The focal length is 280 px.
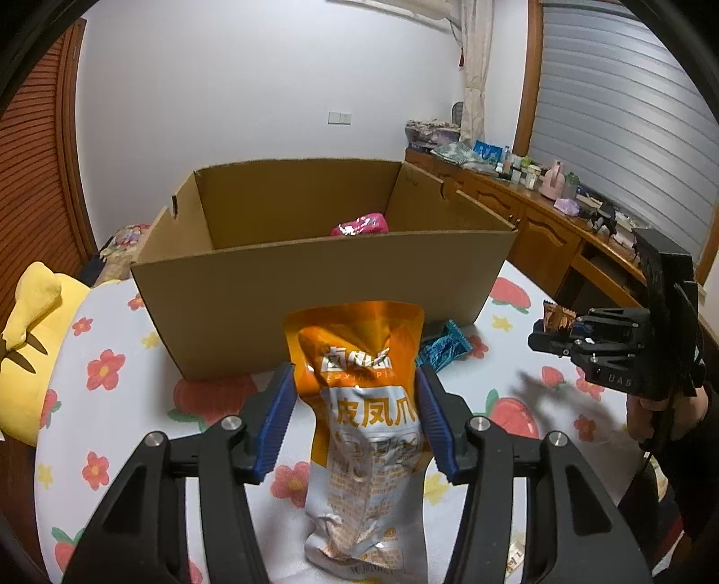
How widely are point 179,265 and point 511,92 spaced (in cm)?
216.6

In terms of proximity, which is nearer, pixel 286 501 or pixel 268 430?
pixel 268 430

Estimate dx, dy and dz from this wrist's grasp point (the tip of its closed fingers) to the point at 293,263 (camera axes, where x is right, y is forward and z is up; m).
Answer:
(-0.038, 0.029, 0.055)

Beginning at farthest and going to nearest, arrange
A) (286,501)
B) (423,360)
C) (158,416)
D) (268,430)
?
(423,360)
(158,416)
(286,501)
(268,430)

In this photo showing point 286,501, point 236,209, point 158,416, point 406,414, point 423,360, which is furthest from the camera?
point 236,209

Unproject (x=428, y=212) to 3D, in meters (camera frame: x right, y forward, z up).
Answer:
(0.091, 0.335, 0.110)

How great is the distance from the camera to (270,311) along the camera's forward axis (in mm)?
179

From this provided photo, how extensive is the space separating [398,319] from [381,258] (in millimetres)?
72

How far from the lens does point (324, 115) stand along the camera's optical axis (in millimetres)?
1621

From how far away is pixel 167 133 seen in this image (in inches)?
48.77

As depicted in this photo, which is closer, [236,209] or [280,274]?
[280,274]

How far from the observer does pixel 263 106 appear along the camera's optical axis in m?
1.420

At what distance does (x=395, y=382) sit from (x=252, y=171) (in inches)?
12.90

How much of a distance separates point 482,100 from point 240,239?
2.068 meters

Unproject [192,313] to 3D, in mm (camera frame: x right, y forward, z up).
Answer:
(-107, 156, -10)

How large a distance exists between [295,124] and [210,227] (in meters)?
1.680

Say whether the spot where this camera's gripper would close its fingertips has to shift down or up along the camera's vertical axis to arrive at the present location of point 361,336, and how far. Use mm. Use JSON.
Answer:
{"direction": "up", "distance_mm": 19}

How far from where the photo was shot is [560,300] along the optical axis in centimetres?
115.4

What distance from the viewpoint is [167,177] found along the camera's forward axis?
1426 millimetres

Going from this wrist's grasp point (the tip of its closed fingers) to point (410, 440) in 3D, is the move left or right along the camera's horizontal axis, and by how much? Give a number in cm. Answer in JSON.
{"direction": "right", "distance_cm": 2.0}

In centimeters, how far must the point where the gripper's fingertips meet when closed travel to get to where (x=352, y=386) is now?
2.8

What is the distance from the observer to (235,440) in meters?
0.068

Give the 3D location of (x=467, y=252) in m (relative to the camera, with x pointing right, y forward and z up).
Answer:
(0.089, 0.209, 0.037)

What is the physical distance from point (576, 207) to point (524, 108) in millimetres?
816

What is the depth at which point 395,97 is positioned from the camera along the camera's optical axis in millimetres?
1688

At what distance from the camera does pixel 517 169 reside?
141.2 cm

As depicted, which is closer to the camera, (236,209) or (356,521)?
(356,521)
